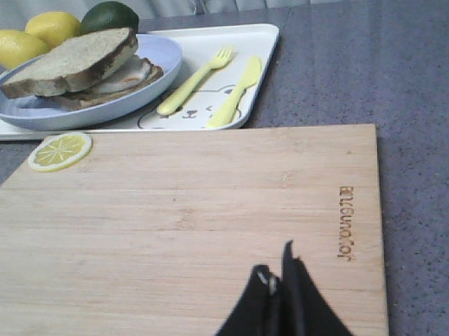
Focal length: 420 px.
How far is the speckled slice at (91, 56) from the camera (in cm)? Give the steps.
Actual span ≈ 14.3 cm
Opposite edges: (23, 97), (134, 31)
Span in the image = √((134 - 23)² + (97 - 31)²) = 129 px
Distance from the camera = focal length · actual span / span in the image = 420 · 14.3 / 129 = 46.6 cm
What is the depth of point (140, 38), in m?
0.585
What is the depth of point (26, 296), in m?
0.280
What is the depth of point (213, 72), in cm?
52.8
